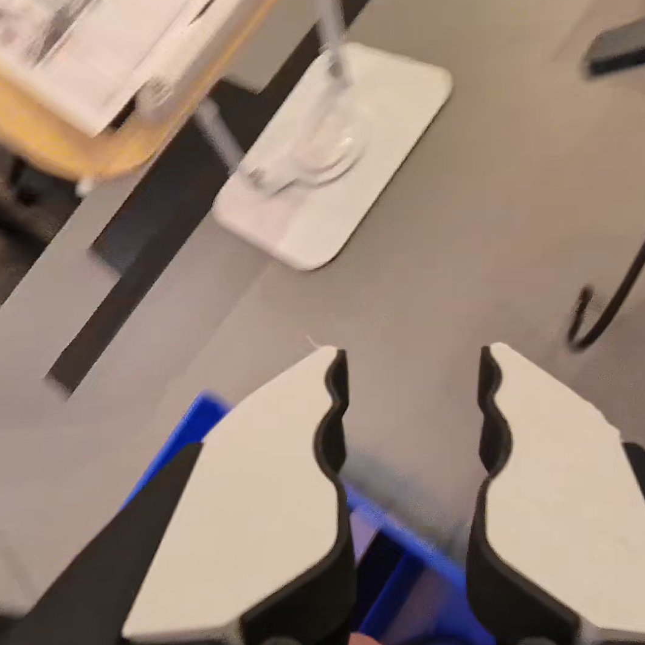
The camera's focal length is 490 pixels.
Prompt: How far from the camera would you say pixel (213, 3) is in centimeters?
Response: 34.8cm or so.

Prompt: how far apart pixel (404, 255) and pixel (461, 157)
(Unit: centimeters)
Response: The distance is about 10.2cm.

Prompt: Which one's further back, pixel (397, 487) or pixel (303, 607)?
Response: Pixel (397, 487) is farther.

Prompt: closer to camera: pixel (347, 462) or pixel (461, 157)?
Response: The nearer one is pixel (347, 462).

Prompt: What's the z-distance of pixel (344, 158) from the camera in centimeters?
Response: The camera is 48.8cm from pixel (344, 158).

Prompt: Calculate the distance from pixel (213, 3) to pixel (347, 462). (Unit: centimeters)
Response: About 31.3cm apart.

